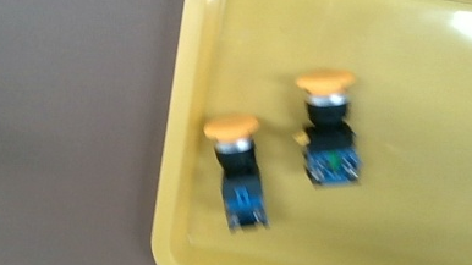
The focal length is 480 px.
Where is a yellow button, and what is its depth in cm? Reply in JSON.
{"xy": [230, 128], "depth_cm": 33.7}
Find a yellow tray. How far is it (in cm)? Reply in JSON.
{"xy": [446, 247], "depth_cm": 36.5}
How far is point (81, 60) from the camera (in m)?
0.368
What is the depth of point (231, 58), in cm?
35.2
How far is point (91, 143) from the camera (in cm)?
38.3
